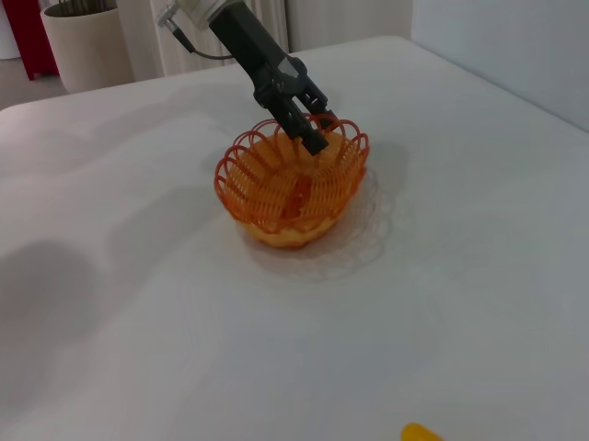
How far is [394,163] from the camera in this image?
1.764 ft

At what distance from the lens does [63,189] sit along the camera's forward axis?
1.786ft

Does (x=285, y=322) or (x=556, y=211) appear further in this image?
(x=556, y=211)

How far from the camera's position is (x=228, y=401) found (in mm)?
326

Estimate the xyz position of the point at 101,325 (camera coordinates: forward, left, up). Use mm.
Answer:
(385, 136, -72)

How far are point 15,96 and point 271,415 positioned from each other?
2574mm

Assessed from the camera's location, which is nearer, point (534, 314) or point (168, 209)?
point (534, 314)

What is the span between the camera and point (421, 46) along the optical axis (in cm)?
81.0

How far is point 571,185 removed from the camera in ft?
1.592

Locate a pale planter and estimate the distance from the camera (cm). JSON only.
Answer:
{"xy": [87, 38], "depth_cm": 190.0}

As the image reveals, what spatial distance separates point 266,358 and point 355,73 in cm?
49.5

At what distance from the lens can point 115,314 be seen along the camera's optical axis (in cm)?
39.3

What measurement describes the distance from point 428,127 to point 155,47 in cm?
97.4

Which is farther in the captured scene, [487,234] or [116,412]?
[487,234]

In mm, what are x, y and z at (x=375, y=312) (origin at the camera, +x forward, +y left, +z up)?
(375, -51, -62)

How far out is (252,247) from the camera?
1.459 feet

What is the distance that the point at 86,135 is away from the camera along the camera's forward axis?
645 millimetres

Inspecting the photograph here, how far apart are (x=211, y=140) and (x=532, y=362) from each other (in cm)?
40.4
